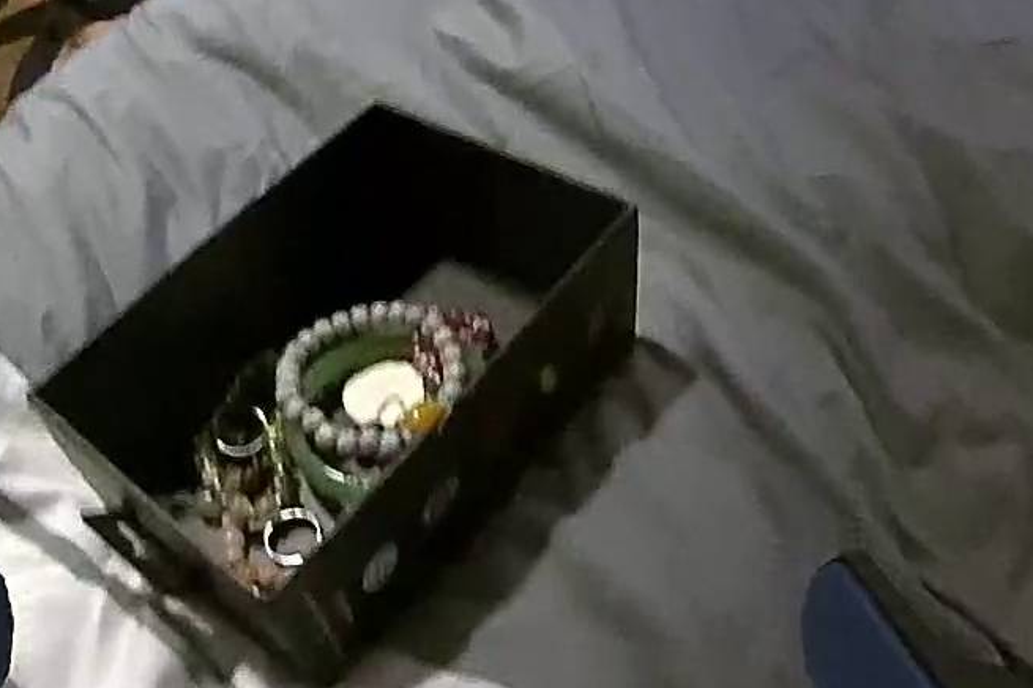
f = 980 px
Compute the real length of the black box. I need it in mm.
187 mm
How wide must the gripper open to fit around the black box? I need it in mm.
133 mm
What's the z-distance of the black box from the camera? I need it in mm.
393 mm
